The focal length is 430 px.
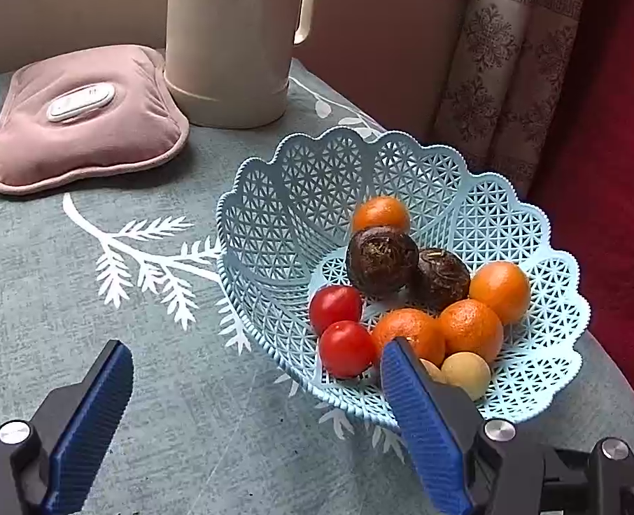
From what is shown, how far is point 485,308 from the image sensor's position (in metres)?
0.219

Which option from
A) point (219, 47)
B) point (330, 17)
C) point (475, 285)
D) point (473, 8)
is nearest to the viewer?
point (475, 285)

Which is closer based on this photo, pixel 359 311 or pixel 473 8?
pixel 359 311

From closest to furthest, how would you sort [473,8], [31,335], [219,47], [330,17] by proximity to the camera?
[31,335] < [219,47] < [330,17] < [473,8]

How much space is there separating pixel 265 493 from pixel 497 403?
0.387 ft

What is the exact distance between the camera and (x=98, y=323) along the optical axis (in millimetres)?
210

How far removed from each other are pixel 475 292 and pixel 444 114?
80.5 cm

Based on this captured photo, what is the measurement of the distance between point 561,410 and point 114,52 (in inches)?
18.77

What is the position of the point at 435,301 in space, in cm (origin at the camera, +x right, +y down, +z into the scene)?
(7.2, 2.7, 25.3)

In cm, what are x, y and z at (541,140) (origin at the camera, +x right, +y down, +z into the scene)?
(52.5, -25.6, 86.8)

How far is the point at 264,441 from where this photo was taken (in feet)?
0.613

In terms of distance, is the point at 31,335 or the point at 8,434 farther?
the point at 31,335

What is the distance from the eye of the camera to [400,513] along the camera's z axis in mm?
174

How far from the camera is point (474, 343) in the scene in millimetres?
211

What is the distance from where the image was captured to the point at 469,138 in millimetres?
891

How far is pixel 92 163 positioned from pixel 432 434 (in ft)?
0.938

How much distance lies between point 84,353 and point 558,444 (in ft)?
0.874

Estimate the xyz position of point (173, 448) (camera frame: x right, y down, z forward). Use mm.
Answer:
(-63, 88, 175)

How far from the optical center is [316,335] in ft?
0.767

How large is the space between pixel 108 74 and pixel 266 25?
0.478ft

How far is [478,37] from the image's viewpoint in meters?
0.769

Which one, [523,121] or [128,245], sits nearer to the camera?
[128,245]

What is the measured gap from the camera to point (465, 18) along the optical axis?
31.57 inches
